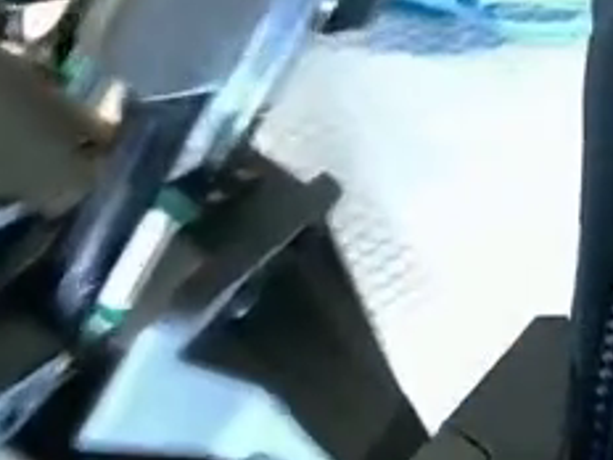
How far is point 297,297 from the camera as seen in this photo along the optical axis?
0.501 ft

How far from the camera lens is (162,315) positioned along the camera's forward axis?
0.444 ft

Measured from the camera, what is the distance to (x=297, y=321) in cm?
15.0

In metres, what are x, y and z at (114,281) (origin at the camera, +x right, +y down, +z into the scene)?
(-0.027, 0.008, 0.138)

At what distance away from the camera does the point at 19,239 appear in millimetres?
135

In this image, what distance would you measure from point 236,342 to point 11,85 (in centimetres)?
5.1

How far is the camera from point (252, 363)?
0.141m

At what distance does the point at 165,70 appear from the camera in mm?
122

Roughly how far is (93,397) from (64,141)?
1.54 inches

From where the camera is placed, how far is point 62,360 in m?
0.138

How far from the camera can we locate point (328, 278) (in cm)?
15.8

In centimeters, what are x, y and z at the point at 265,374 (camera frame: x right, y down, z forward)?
(-0.6, 2.3, 14.0)

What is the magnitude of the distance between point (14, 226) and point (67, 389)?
0.088ft

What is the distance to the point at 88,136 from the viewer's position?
0.454ft

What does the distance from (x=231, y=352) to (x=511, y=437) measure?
0.076 meters

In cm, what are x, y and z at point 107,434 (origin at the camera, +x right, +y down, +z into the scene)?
(-2.9, 3.1, 14.3)
